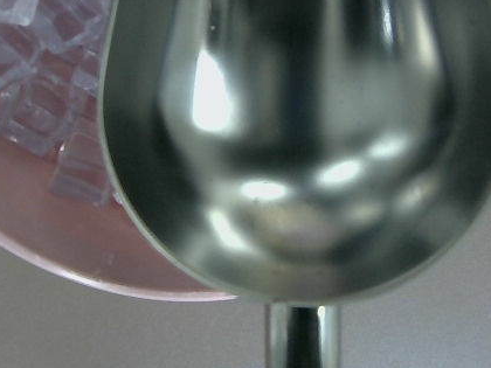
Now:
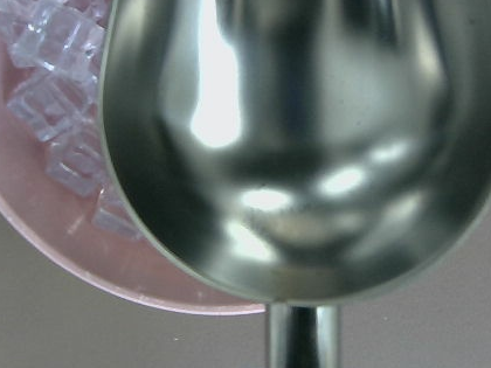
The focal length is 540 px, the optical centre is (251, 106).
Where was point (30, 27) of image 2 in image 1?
out of view
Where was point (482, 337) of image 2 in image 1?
[473, 292]
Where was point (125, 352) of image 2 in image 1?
[99, 303]
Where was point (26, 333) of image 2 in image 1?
out of view
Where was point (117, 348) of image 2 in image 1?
[90, 299]
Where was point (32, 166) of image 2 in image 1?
out of view
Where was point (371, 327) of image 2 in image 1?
hidden
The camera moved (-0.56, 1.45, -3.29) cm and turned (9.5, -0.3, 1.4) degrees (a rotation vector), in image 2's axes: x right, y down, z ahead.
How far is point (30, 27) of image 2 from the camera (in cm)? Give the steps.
Same point in image 1: out of view, so can't triangulate
Estimated depth ≈ 20.5 cm
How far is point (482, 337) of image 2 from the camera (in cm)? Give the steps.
Same point in image 1: (473, 292)
Lens distortion: small
With the camera's turn undone = (473, 292) rotated by (-9.5, 0.3, -1.4) degrees = (499, 394)
Shift in y = 394 - 337 = 57 px
Pixels from centre = 394 - 106 = 288 px
Depth = (focal length × move down - pixels from centre × move ahead) / shift = (540 × 1.45 - 288 × (-3.29)) / 57 = (783 - (-947.52)) / 57 = 1730.52 / 57 = 30.4 cm
